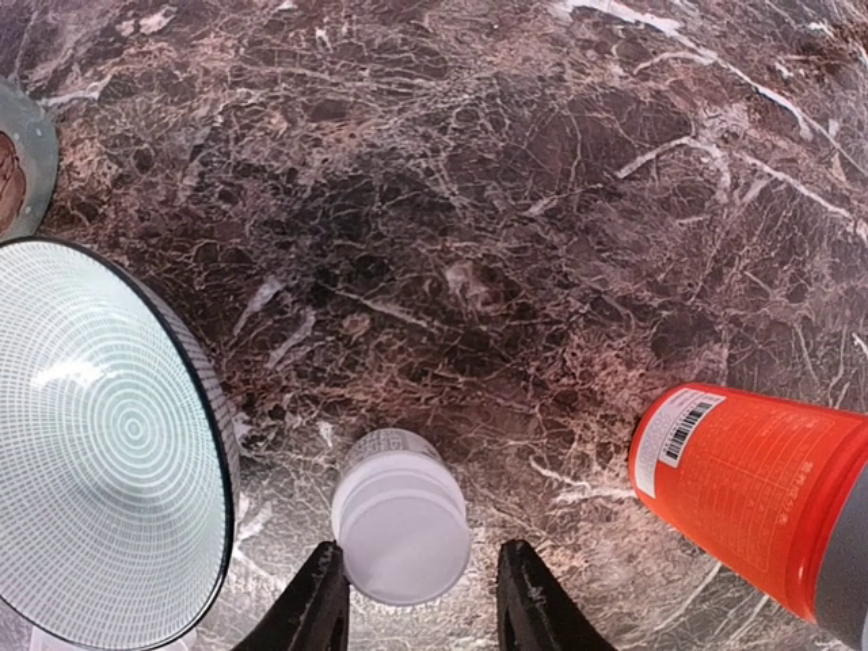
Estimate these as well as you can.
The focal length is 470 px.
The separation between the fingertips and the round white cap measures 8mm.
